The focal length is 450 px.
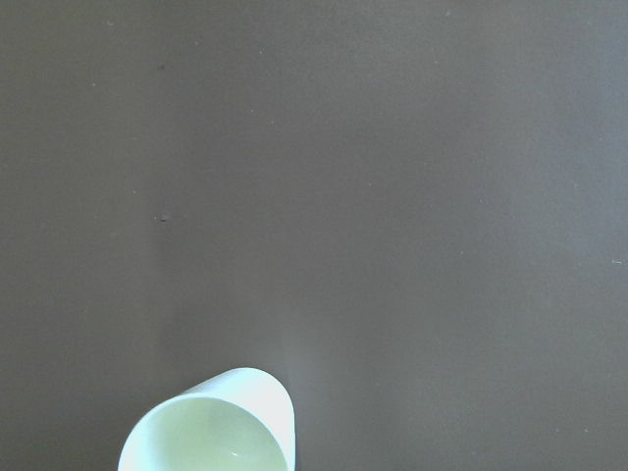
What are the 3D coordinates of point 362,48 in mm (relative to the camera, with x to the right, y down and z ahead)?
(28, -111, 272)

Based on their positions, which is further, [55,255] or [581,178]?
[55,255]

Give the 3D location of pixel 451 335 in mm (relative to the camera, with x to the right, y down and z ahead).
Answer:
(80, 59, 265)

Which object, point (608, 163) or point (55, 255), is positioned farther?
point (55, 255)

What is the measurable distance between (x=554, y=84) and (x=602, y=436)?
0.671 ft

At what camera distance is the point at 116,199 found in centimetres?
28.1

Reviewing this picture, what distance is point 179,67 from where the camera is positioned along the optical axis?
0.917ft

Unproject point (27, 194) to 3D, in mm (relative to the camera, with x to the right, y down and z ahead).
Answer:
(-181, -25, 285)

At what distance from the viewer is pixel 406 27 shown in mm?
271

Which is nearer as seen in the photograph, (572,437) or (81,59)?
(572,437)

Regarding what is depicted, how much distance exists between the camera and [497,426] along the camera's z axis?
26.3 centimetres

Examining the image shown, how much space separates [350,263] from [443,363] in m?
0.08

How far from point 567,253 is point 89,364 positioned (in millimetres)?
294

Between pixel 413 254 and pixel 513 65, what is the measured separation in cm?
12.6

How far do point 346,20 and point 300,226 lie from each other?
5.01 inches

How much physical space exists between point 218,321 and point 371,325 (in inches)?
3.63

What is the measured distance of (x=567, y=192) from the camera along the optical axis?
262mm

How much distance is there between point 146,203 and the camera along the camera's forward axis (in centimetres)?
27.9

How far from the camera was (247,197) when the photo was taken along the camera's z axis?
27.5 cm

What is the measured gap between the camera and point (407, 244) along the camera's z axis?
0.880 feet

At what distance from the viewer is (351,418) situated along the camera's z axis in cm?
26.9
